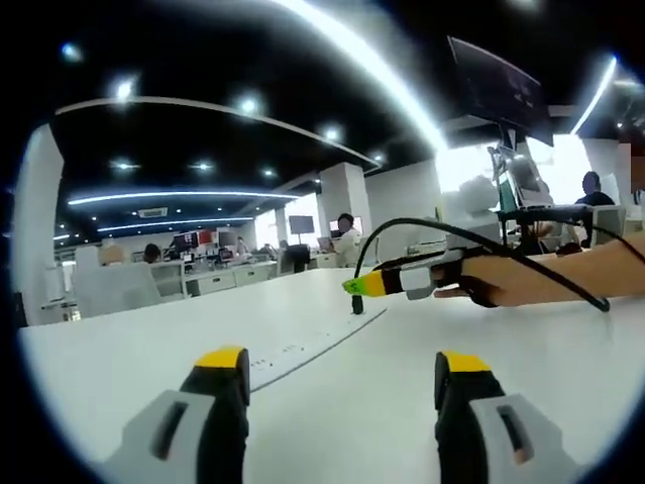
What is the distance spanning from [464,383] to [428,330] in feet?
0.555

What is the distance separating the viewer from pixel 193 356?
211 mm

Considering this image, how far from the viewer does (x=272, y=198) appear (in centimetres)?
585.8

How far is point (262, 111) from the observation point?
2.614 m

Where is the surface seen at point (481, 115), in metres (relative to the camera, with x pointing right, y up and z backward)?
(0.540, 0.450, -0.486)

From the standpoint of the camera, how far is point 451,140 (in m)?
3.480

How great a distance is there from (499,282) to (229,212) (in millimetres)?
6592

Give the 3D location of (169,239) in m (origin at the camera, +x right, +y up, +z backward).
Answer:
(-4.923, 0.110, -5.537)

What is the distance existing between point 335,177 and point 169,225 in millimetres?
5106

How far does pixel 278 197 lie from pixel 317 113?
10.934ft

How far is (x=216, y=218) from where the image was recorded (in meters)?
5.859

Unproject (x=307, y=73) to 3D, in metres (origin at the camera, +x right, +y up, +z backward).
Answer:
(-0.225, 2.037, -1.983)

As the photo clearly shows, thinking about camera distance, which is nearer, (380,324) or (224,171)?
(380,324)

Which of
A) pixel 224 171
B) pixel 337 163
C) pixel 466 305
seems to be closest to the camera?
pixel 466 305

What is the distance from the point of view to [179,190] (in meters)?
4.119

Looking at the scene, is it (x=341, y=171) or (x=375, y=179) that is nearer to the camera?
(x=341, y=171)

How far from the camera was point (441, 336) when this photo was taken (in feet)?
0.628

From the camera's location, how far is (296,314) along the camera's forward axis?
368 mm

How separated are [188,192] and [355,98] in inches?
162.65

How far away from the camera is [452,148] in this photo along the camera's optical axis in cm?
376.3

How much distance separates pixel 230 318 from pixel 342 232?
3.241 m

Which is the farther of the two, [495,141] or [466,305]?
[495,141]

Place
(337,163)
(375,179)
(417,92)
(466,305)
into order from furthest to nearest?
(375,179), (337,163), (417,92), (466,305)
